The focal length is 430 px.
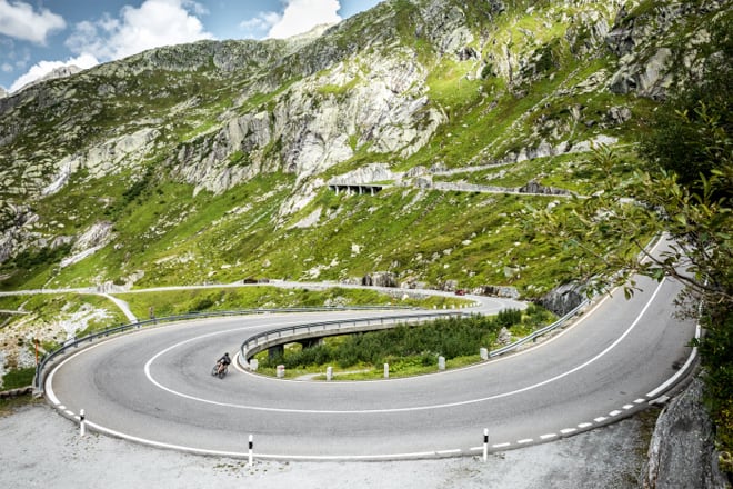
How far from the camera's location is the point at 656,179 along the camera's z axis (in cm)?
838

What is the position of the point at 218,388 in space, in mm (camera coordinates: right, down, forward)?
(-8454, 8201, 24484)

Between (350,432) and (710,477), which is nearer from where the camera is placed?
(710,477)

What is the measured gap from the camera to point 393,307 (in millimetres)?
61156

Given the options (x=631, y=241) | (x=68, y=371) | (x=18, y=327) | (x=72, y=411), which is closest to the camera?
(x=631, y=241)

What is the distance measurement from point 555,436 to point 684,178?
18.0 meters

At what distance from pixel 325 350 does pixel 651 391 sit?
23358mm

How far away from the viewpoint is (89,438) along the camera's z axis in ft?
59.2

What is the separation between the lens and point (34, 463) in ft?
52.3

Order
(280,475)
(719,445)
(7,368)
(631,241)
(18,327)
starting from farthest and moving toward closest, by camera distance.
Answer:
(18,327) → (7,368) → (280,475) → (719,445) → (631,241)

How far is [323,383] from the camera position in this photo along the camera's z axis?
24297 mm

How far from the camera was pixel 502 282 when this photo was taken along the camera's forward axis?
6194 centimetres

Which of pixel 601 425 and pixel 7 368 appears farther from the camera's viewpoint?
pixel 7 368

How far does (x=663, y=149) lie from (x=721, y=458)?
75.0ft

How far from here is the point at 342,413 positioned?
64.1 ft

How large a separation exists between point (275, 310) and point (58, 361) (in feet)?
102

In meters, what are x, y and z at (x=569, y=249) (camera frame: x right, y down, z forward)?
(4.42, 0.11, 9.37)

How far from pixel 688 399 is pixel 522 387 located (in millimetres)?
9243

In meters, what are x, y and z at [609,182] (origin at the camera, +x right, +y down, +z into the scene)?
(4.88, -1.24, 8.63)

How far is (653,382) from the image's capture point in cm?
2034

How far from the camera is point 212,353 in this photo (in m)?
33.9

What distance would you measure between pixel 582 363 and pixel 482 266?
45112mm

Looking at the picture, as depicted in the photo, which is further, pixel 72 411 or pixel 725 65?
pixel 725 65
